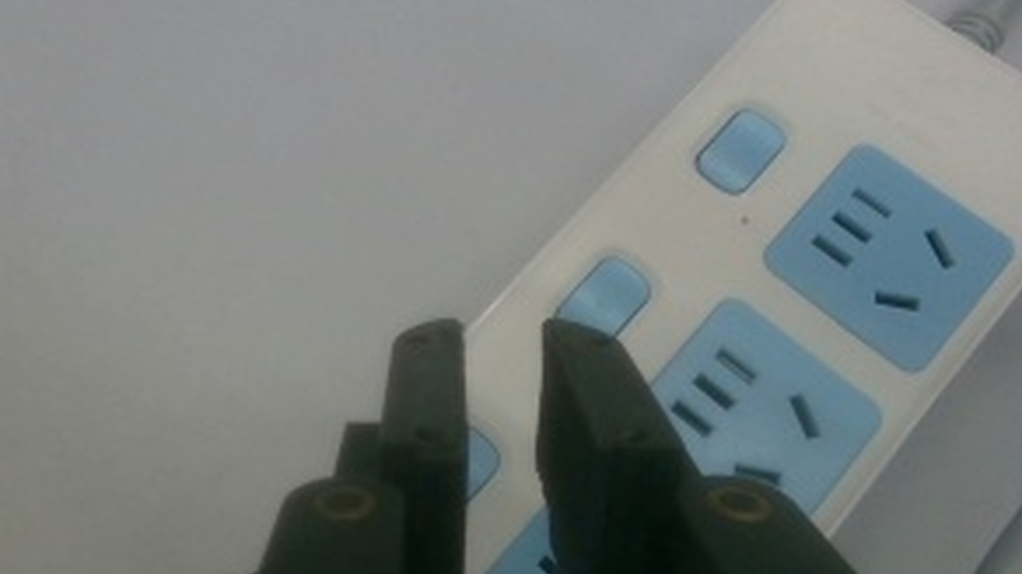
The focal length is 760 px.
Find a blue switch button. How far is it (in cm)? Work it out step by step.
Pixel: (607, 292)
Opposite edges: (585, 280), (627, 317)
Apparent size = √((627 − 585)² + (317 − 280)²) = 56 px
Real size ≈ 1.0 cm
Depth = focal length × real size / apparent size = 760 × 1.0 / 56 = 13.6 cm
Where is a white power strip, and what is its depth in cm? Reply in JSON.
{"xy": [810, 124], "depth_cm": 15.0}
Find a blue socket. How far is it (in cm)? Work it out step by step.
Pixel: (887, 257)
Opposite edges: (813, 194), (968, 315)
Apparent size = √((968 − 813)² + (315 − 194)²) = 197 px
Real size ≈ 3.5 cm
Depth = focal length × real size / apparent size = 760 × 3.5 / 197 = 13.5 cm
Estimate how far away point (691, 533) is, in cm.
6.7
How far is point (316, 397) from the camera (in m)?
0.170
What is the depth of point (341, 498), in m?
0.071
